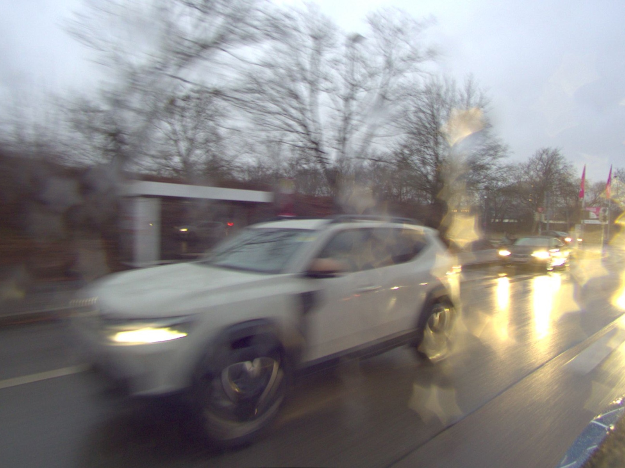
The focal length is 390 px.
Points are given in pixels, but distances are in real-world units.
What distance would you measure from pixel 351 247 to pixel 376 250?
0.27m

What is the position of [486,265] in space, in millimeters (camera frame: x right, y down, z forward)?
(7965, 1392, 18290)

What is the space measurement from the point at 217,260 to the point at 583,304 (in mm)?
7895

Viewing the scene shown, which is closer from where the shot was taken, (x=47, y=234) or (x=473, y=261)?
(x=47, y=234)

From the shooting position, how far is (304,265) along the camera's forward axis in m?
3.31

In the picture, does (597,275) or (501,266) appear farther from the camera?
(501,266)

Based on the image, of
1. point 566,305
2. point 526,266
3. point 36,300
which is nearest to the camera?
point 36,300

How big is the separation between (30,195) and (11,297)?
14.0 feet

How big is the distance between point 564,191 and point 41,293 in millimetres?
77253

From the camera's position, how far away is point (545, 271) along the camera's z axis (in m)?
16.1

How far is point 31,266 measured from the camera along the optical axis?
349 inches

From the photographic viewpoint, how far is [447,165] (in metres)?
28.9

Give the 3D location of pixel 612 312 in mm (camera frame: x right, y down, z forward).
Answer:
(5625, 1427, 7613)

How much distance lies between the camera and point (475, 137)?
2749cm

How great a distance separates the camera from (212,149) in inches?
1473

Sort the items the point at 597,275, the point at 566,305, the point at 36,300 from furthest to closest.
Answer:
1. the point at 597,275
2. the point at 566,305
3. the point at 36,300

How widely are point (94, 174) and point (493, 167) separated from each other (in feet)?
91.5

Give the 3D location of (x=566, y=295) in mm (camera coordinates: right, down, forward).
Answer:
(5986, 1387, 9501)

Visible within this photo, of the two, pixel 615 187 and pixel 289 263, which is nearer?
pixel 289 263

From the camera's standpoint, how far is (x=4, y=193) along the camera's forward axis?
998 centimetres

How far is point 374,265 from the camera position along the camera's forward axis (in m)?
3.77

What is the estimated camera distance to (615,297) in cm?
944

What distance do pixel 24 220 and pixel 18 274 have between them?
272 centimetres
